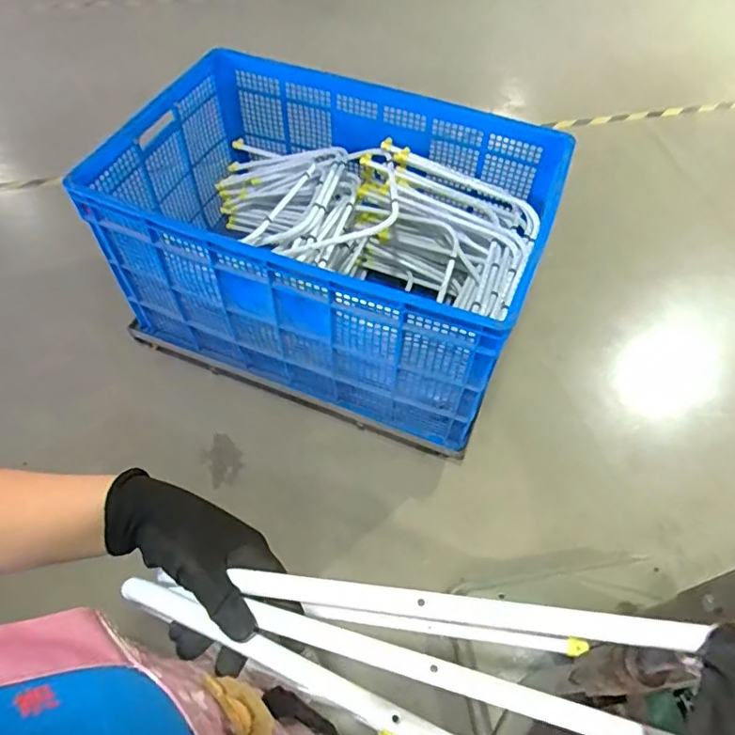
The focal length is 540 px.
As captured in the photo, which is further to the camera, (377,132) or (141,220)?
(377,132)

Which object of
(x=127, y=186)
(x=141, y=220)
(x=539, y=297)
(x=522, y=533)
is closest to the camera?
(x=141, y=220)

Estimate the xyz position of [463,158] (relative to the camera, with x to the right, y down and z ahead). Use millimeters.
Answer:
(272, -591, 1532)

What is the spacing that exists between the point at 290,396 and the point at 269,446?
166mm

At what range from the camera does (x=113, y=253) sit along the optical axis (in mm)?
1412

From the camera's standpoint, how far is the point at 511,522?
1.570 meters

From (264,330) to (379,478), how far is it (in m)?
0.549

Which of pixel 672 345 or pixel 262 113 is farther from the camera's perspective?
pixel 672 345

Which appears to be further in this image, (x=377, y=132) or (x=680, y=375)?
(x=680, y=375)

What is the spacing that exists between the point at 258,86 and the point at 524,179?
0.806 metres

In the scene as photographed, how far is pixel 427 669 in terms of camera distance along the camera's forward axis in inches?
14.68

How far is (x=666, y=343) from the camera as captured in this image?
7.271 ft

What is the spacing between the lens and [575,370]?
176.4cm

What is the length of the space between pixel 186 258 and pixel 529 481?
3.695 ft

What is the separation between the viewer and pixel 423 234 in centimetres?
164.0

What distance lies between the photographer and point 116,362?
5.727 ft

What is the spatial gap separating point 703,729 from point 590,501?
4.491 feet

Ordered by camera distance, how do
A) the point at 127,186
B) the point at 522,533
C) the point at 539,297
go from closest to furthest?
the point at 127,186
the point at 522,533
the point at 539,297

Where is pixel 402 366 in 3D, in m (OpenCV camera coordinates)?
(0.084, -0.003, 1.285)

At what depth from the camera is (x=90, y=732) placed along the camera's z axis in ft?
0.634

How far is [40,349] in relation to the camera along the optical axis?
1.777 m

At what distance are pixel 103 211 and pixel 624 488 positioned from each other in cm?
156.2

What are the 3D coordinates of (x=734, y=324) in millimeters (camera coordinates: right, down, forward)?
(1478, -172, 2184)
